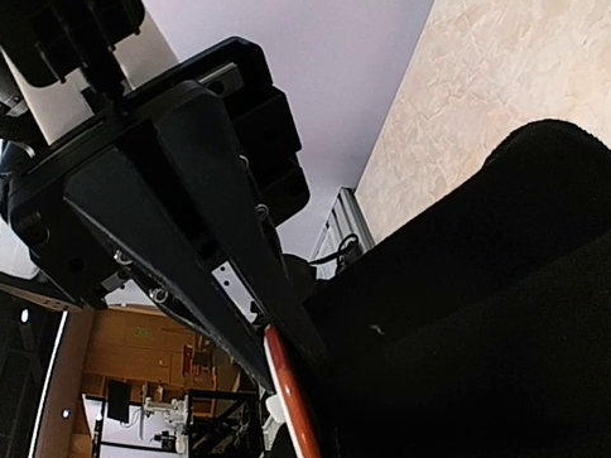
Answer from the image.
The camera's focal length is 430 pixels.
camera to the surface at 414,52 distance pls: 56.1cm.
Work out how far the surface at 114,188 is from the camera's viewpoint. 10.4cm.
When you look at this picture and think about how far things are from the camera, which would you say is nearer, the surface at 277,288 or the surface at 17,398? The surface at 277,288.
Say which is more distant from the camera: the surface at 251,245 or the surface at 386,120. The surface at 386,120.
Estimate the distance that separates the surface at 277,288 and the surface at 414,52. 55.9cm.
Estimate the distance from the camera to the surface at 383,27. 53.4cm.
